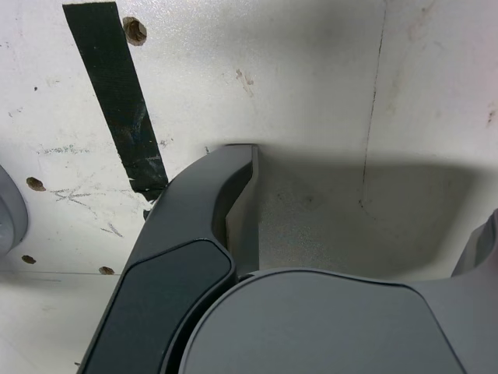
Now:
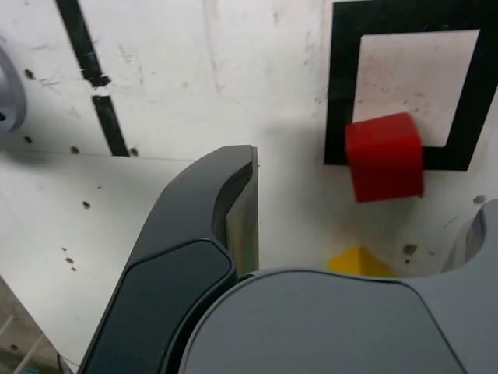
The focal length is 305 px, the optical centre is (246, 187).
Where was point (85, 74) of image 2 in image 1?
[134, 185]
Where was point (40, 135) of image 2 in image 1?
[50, 255]
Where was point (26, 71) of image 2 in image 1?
[29, 179]
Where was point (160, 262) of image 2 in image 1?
on the gripper
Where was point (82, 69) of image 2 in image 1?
[130, 179]
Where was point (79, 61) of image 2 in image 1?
[127, 169]
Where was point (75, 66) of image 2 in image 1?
[119, 174]
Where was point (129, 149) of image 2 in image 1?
hidden
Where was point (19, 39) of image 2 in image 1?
[19, 138]
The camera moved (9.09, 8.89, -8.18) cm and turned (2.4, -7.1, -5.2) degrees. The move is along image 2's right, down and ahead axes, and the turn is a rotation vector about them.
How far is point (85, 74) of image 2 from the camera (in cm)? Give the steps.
In image 1: (134, 185)
Lens distortion: small
With the camera's turn undone = (134, 185) rotated by (-2.4, 7.1, 5.2) degrees = (175, 190)
Parallax in y = 190 − 74 = 116 px
Pixels from centre = 190 − 187 = 3 px
Depth = (focal length × move down − pixels from centre × move ahead) ÷ parallax = (305 × 8.89 − 3 × (-8.18)) ÷ 116 = (2711.45 − (-24.54)) ÷ 116 = 2735.99 ÷ 116 = 23.6 cm
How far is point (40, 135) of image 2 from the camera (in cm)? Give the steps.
In image 1: (50, 255)
Lens distortion: small
With the camera's turn undone = (50, 255) rotated by (-2.4, 7.1, 5.2) degrees = (93, 248)
Parallax in y = 248 − 135 = 113 px
Pixels from centre = 248 − 187 = 61 px
Depth = (focal length × move down − pixels from centre × move ahead) ÷ parallax = (305 × 8.89 − 61 × (-8.18)) ÷ 113 = (2711.45 − (-498.98)) ÷ 113 = 3210.43 ÷ 113 = 28.4 cm
